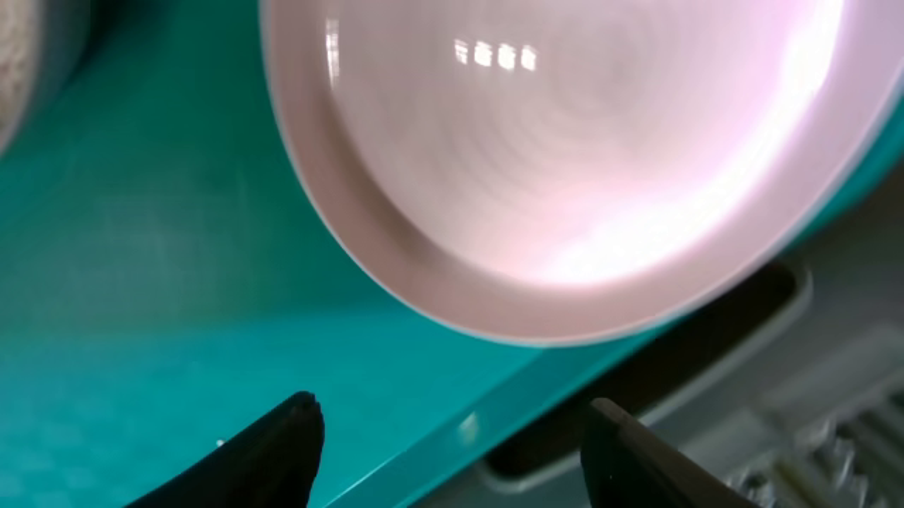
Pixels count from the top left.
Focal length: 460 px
Measured left/right from the fingertips, the teal tray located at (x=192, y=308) sits 3.4 inches left.
In the gripper's forward direction, the gap from the tips to the teal tray measures 2.3 inches.
